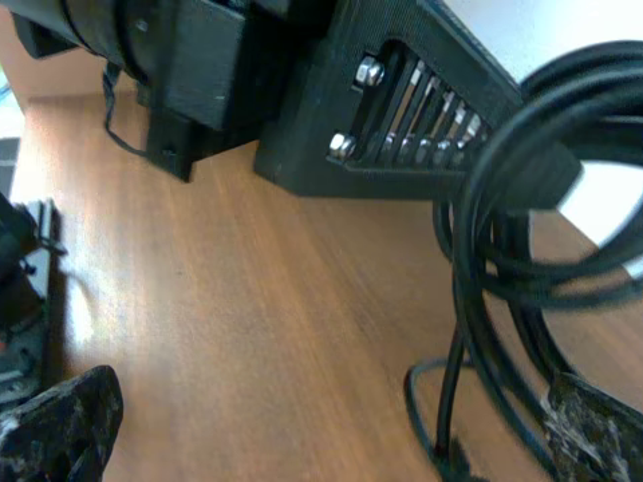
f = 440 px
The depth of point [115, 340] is 0.472 metres.
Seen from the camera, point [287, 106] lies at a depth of 0.121 metres.
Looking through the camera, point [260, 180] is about 0.705 metres away.
